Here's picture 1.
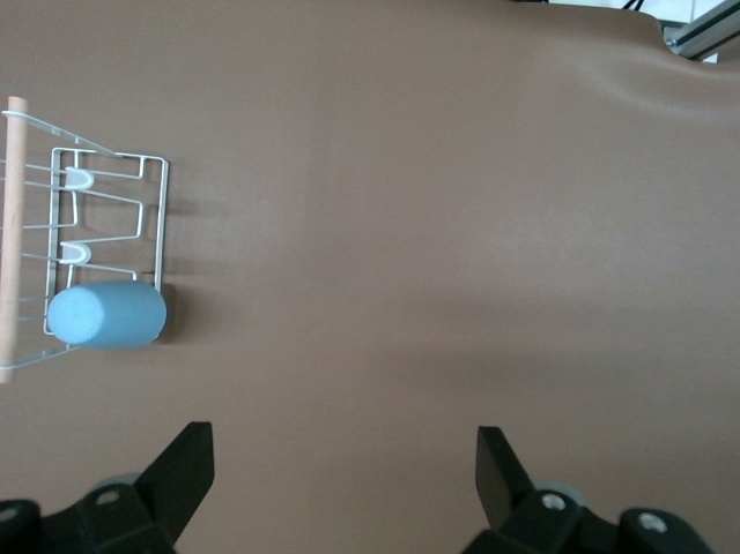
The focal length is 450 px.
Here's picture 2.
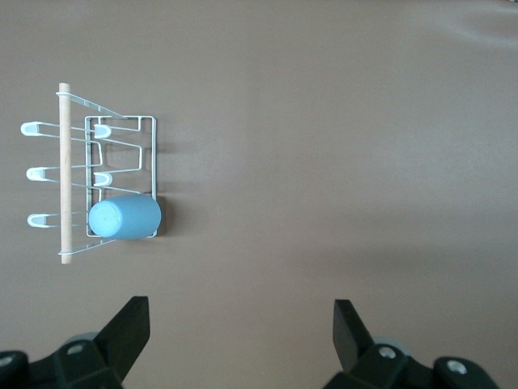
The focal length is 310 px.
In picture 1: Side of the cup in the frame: left.
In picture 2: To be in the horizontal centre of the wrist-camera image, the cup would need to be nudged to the right.
